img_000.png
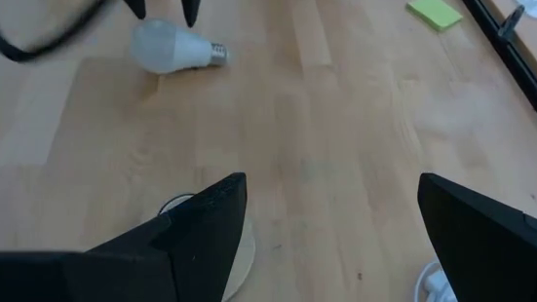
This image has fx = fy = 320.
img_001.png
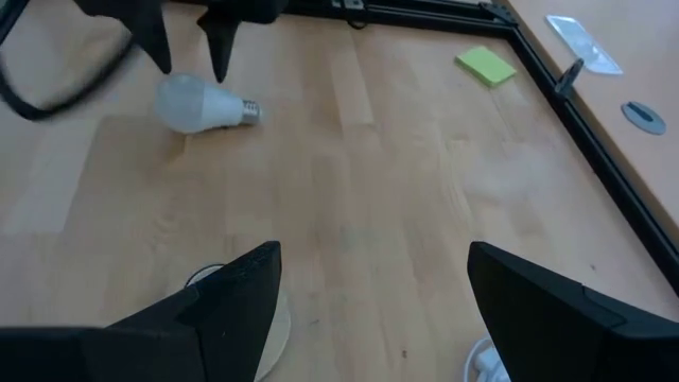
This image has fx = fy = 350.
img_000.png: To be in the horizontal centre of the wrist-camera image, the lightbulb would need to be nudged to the right.
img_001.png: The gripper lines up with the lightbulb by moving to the left.
